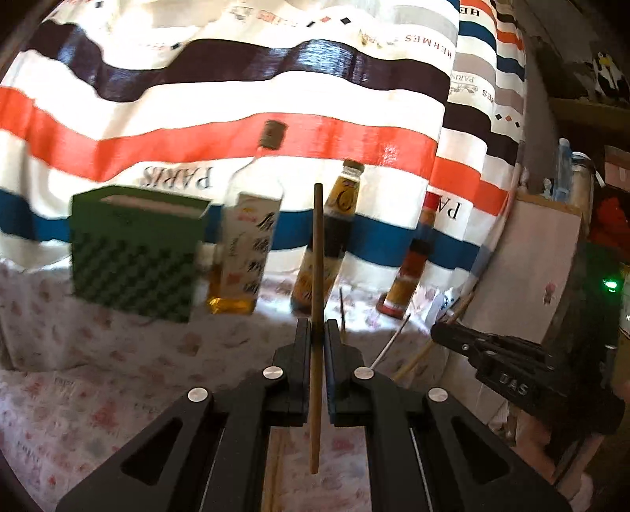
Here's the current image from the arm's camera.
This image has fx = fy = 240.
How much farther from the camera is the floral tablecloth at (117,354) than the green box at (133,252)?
around 1.7 in

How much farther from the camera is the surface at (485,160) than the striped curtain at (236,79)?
around 5.3 in

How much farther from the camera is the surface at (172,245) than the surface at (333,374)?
around 5.5 in

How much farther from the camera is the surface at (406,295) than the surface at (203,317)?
around 6.1 in

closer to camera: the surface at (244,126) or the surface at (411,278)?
the surface at (244,126)

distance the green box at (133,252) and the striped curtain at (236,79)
around 10.1 in

